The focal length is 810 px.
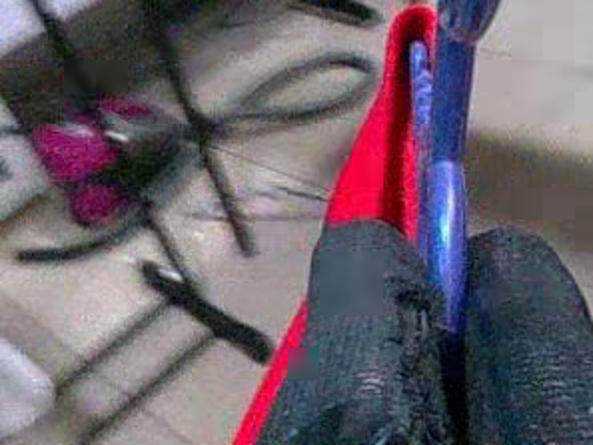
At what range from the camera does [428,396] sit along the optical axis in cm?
6.4

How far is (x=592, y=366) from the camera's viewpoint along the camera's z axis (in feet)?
0.22

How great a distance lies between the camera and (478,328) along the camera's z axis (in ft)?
0.24

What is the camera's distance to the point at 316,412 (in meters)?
0.06

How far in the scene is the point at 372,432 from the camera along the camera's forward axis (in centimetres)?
6.0

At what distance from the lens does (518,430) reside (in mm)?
62

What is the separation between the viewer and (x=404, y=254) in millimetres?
80

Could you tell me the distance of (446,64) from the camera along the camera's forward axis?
8.4 centimetres

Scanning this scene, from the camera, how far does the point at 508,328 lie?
71 millimetres
